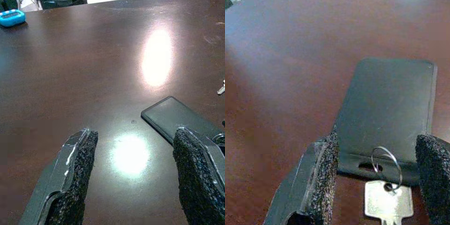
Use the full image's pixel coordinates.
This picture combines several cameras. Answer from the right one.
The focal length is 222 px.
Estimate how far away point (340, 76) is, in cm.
18.5
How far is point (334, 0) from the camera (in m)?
0.281
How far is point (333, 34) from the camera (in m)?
0.231
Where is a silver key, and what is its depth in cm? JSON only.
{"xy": [388, 207], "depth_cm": 10.9}
